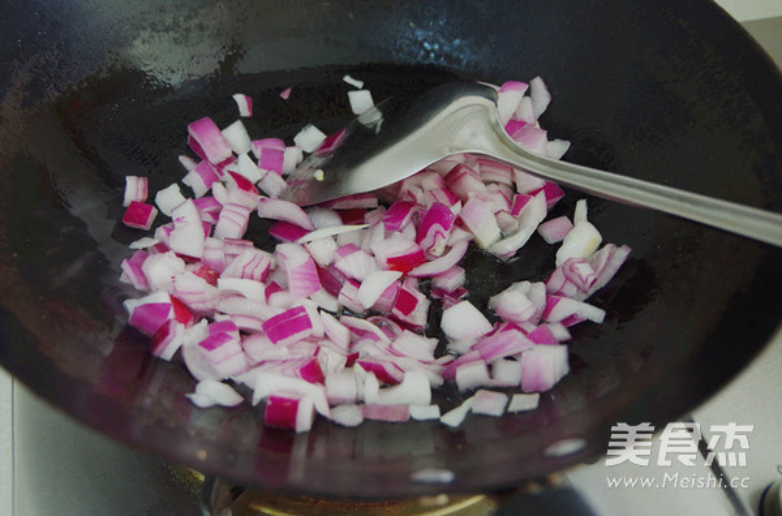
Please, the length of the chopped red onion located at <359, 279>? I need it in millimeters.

202

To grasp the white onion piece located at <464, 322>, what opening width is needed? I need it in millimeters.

20

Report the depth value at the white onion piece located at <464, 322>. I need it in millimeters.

465

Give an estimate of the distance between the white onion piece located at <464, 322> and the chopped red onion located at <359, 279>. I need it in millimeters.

49

